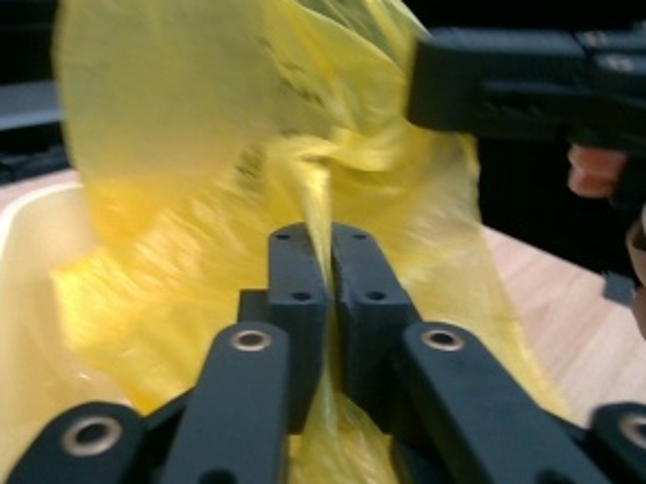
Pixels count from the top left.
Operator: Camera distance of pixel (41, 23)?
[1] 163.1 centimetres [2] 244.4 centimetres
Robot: [1]
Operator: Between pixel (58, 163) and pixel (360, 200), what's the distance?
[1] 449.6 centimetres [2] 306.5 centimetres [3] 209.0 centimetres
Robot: [3]
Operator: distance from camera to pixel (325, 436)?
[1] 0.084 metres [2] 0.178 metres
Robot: [1]
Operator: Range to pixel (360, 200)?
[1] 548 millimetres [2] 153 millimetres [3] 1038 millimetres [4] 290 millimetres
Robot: [2]
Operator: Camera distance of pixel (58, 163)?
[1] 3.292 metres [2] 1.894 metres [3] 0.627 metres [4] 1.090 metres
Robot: [2]
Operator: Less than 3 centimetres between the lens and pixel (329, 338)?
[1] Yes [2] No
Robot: [2]
